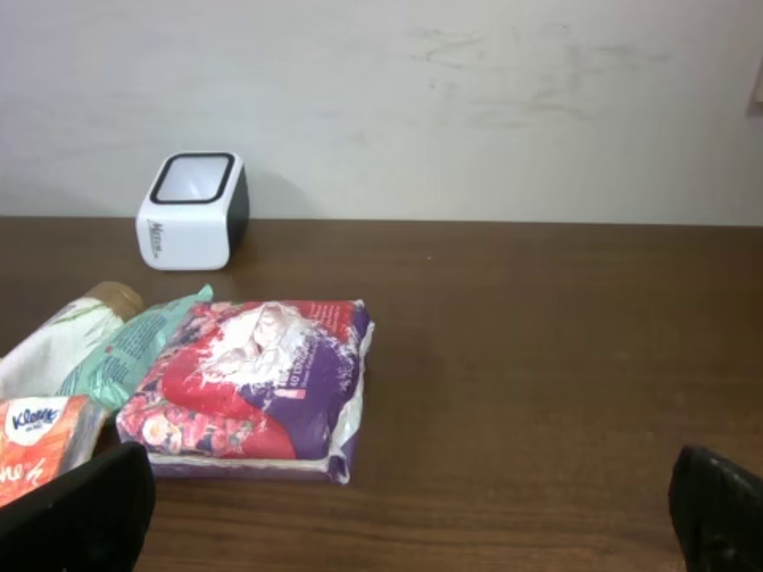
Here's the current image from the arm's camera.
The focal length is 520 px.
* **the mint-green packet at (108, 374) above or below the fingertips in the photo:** Above
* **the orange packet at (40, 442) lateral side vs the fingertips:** Left
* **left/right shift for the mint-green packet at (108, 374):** Left 17.8 centimeters
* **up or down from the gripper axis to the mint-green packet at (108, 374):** Down
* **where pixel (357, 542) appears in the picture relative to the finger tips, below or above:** Below
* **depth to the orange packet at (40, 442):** 26.6 centimeters
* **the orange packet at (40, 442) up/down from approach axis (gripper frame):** Down 11.4 centimeters
